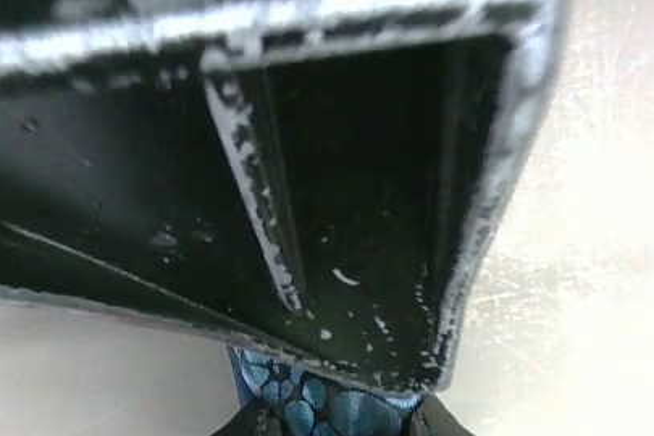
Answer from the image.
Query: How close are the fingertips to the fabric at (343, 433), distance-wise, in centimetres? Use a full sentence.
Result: From the end effector fingertips to the fabric at (343, 433) it is 3.7 centimetres.
